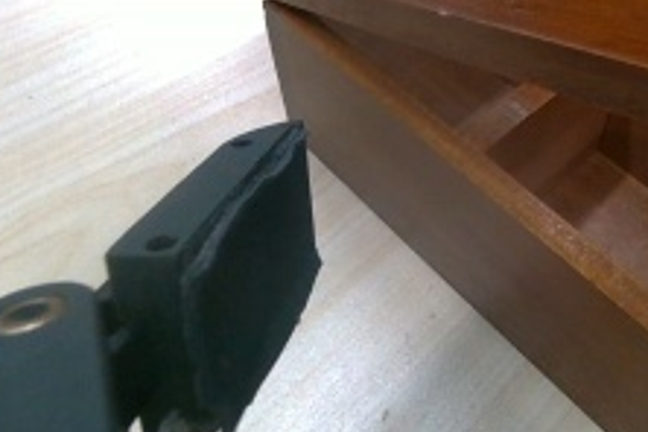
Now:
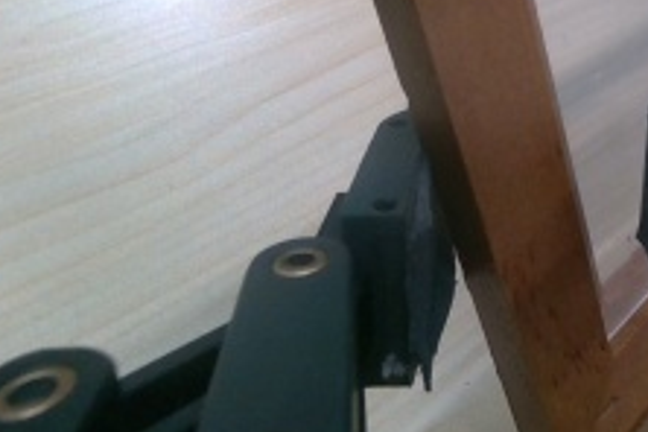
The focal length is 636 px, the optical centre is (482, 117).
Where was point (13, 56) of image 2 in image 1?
out of view
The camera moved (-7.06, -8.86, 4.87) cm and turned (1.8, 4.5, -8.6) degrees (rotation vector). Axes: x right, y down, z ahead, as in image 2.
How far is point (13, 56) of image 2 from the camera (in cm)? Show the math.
Match in image 1: out of view, so can't triangulate
Depth by eye ≈ 19.1 cm
